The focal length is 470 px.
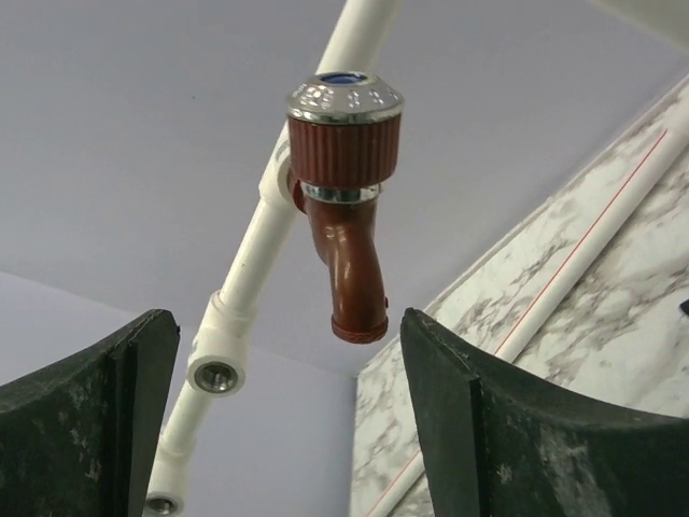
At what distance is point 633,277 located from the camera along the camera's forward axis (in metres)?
0.500

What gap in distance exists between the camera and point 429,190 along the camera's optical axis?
0.674m

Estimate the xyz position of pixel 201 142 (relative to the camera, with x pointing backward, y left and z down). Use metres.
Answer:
(-0.624, 0.195, -0.158)

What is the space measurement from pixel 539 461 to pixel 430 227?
0.675m

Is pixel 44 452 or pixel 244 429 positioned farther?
pixel 244 429

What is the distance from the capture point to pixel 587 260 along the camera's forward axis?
549 mm

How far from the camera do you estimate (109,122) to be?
1.968ft

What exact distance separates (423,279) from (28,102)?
649mm

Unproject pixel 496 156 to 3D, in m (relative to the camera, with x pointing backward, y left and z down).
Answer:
(-0.625, -0.196, -0.132)

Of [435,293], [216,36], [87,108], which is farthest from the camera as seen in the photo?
[435,293]

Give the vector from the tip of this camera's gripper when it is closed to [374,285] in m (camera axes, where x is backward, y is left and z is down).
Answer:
(-0.010, -0.028, -0.010)

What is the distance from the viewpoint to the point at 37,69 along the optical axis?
0.544m

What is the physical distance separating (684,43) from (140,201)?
2.218 feet

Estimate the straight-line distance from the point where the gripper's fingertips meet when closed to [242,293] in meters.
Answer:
0.155

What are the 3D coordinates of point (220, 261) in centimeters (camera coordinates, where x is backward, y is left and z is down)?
(-81.5, 22.2, 0.5)

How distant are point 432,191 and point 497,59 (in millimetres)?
195

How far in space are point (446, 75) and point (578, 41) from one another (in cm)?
13.7

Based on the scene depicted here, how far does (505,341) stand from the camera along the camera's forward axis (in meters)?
0.621

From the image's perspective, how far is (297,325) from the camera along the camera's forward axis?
3.133 feet

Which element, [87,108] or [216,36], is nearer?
[216,36]

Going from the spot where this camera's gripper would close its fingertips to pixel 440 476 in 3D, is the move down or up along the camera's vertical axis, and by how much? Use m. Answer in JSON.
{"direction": "down", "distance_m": 0.031}

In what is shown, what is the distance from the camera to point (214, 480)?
83.2 centimetres

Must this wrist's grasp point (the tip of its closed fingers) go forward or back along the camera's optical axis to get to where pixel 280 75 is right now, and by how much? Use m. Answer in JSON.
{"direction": "forward", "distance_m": 0.405}

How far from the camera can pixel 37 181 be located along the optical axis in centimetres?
68.3

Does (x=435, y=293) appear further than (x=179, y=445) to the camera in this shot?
Yes

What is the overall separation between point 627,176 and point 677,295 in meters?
0.167

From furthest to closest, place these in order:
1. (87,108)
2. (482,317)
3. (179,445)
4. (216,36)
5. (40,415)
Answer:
(482,317)
(87,108)
(216,36)
(179,445)
(40,415)
